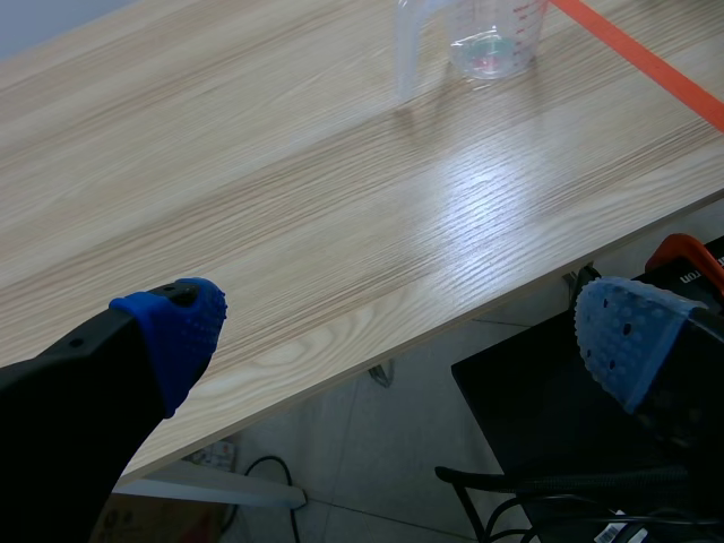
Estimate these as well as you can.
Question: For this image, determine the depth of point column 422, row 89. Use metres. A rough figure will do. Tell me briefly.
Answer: Around 0.40 m.

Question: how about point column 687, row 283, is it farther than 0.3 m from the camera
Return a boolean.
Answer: True

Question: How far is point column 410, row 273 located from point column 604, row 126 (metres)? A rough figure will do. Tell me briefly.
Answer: I get 0.19 m.

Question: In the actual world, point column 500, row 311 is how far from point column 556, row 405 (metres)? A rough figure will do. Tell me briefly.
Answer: 0.58 m

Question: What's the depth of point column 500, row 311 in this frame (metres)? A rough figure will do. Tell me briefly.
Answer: Estimated at 1.04 m.

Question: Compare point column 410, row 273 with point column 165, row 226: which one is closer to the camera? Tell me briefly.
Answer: Point column 410, row 273 sits closer.

